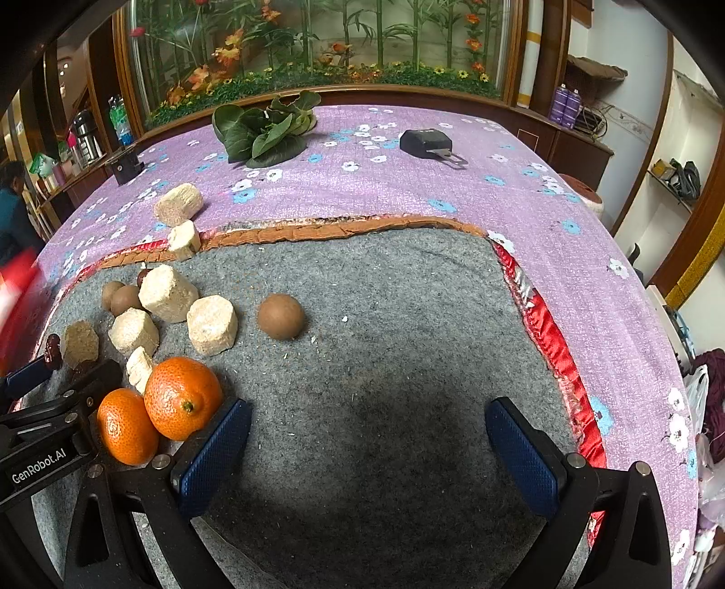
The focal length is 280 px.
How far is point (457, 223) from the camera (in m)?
0.159
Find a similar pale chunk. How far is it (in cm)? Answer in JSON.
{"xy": [212, 317], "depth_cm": 11.9}
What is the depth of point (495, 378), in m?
0.113
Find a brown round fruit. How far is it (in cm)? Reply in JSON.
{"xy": [280, 316], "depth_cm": 11.6}
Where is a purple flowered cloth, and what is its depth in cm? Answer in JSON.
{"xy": [353, 168], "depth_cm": 24.5}
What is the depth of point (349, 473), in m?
0.094
